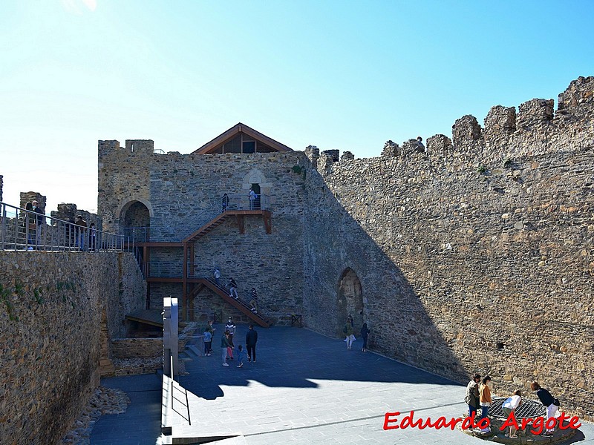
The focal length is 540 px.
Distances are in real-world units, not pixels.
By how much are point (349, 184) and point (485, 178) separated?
557cm

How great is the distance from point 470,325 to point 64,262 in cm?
903

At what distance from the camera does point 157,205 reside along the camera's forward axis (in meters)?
22.4

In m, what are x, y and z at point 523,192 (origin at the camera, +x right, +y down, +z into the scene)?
(4.72, -0.63, 11.28)

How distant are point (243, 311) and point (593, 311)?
514 inches

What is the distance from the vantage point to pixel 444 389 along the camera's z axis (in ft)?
39.0

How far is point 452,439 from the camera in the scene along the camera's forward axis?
8.94 metres

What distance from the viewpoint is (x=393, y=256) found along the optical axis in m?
14.9

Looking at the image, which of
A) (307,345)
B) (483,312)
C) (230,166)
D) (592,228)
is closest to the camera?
(592,228)

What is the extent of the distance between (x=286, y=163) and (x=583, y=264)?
13077 mm

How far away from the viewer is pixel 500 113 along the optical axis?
468 inches

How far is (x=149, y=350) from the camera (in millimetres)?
16812

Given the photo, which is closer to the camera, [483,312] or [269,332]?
[483,312]

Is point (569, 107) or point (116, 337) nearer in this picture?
point (569, 107)

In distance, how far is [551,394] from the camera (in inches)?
401

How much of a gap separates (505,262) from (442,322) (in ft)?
7.75

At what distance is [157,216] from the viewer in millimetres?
22422

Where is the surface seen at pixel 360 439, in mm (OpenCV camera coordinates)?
(1027, 3513, 8773)

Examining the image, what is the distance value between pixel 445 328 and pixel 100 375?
31.3ft

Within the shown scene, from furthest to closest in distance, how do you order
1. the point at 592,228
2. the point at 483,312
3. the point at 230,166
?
the point at 230,166 > the point at 483,312 > the point at 592,228

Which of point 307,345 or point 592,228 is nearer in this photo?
point 592,228

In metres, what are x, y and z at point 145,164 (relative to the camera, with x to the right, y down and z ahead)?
(-6.33, -2.43, 22.62)

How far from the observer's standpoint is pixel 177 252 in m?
22.3
